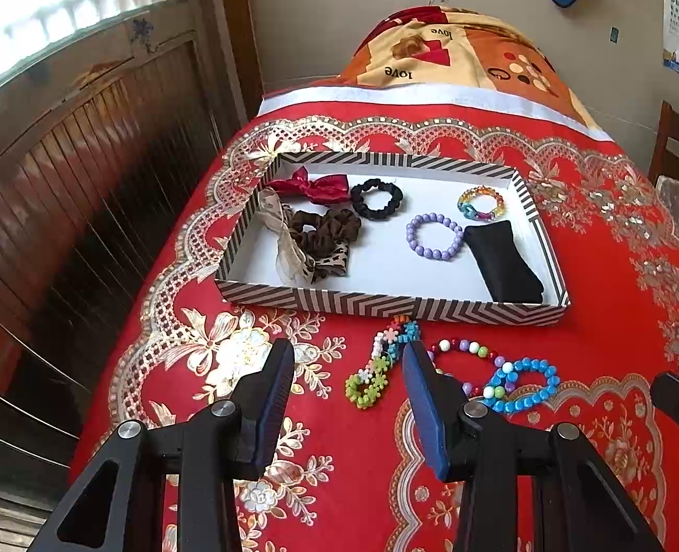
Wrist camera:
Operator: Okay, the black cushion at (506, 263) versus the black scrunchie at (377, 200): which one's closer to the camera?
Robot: the black cushion
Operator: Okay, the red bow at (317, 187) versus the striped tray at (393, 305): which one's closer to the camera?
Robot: the striped tray
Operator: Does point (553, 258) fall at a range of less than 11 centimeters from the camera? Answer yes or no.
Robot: no
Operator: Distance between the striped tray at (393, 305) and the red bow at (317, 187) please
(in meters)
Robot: approximately 0.193 meters
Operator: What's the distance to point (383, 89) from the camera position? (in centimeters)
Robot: approximately 50.0 centimeters
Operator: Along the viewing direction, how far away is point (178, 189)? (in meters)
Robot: approximately 0.573 meters
